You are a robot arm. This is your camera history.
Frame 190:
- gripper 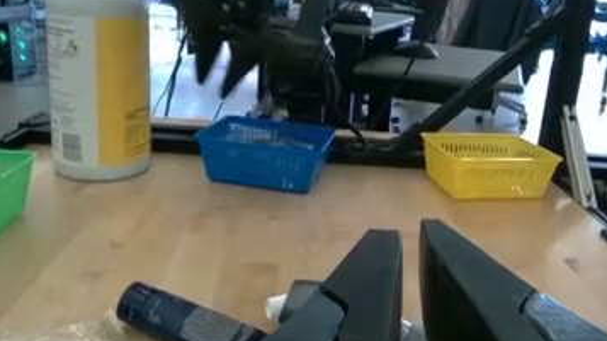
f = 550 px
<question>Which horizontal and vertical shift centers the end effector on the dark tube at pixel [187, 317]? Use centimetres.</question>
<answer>left by 12.0 cm, down by 17.6 cm</answer>
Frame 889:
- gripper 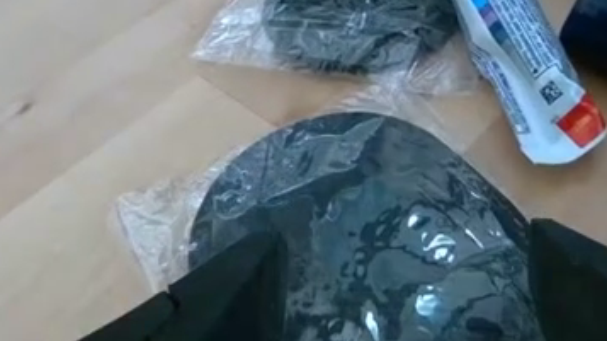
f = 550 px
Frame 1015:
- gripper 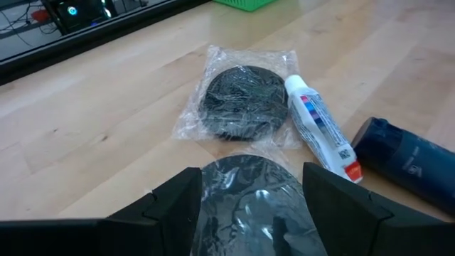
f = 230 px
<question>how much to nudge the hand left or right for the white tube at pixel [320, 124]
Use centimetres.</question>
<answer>right by 4.8 cm</answer>
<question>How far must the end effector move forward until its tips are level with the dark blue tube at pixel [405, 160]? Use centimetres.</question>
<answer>approx. 1.6 cm</answer>
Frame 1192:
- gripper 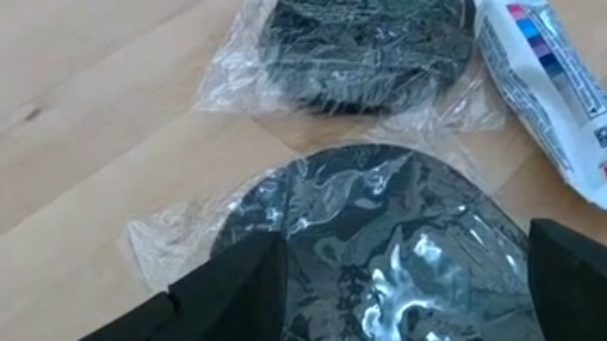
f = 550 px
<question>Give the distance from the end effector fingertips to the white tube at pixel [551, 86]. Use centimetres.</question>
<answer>approx. 6.3 cm</answer>
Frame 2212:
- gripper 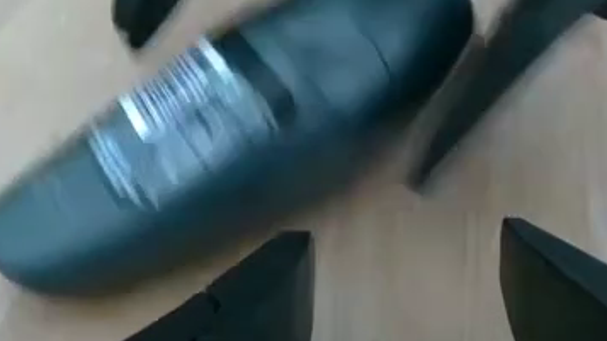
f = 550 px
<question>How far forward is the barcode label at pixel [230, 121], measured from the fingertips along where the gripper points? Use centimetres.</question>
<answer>approx. 0.9 cm</answer>
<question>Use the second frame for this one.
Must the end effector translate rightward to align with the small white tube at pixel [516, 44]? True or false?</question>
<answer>true</answer>
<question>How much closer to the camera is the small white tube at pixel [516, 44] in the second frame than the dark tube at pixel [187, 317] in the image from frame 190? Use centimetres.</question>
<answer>21.0 cm</answer>
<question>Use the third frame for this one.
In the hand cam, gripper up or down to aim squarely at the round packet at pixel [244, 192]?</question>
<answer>down</answer>
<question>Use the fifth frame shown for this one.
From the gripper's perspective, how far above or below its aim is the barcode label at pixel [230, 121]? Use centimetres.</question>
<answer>up by 2.1 cm</answer>
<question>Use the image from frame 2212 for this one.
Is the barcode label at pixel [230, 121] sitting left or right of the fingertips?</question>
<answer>left</answer>
